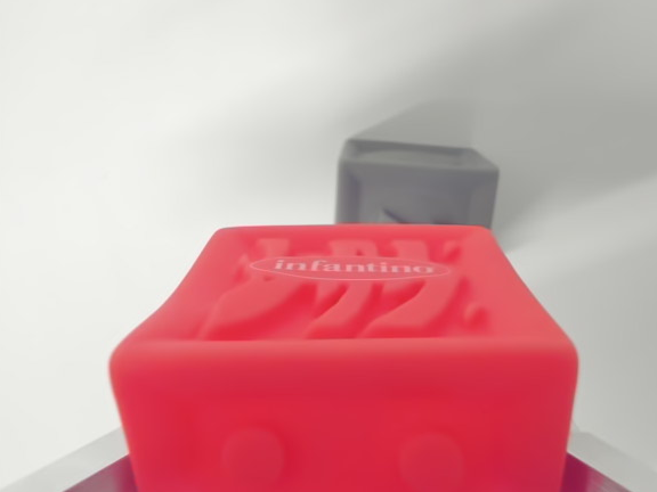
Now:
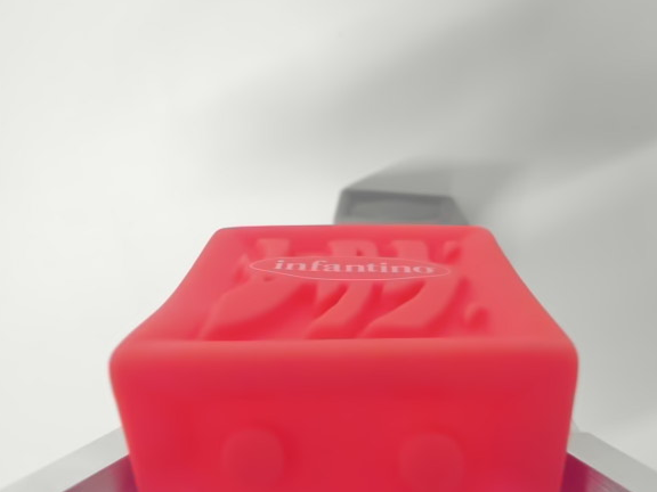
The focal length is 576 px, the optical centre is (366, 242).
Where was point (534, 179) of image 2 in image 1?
[567, 130]
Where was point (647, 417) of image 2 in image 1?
out of view
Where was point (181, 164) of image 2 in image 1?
[161, 108]
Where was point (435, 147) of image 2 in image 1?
[454, 92]
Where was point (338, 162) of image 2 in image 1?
[342, 108]
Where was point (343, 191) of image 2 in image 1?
[347, 141]
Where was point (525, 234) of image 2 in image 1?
[555, 195]
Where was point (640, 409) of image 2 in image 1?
out of view
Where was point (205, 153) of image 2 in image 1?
[189, 95]
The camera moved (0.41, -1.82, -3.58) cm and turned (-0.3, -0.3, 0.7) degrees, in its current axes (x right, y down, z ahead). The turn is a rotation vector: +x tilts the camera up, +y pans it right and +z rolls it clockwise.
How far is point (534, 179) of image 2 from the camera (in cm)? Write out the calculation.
Same point in image 1: (567, 130)
Lens distortion: small
Without the rotation = (567, 130) rotated by (0.3, 0.3, -0.7) degrees = (569, 124)
Disparity in y = 124 - 179 = -55 px
Pixels from centre = 124 - 242 = -118 px
Depth = (focal length * move down - pixels from centre * move ahead) / disparity = (576 * (-1.82) - (-118) * (-3.58)) / (-55) = (-1048.32 - 422.44) / (-55) = -1470.76 / (-55) = 26.7 cm
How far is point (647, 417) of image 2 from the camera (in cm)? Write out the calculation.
Same point in image 1: out of view, so can't triangulate
Estimated depth ~ 30.9 cm
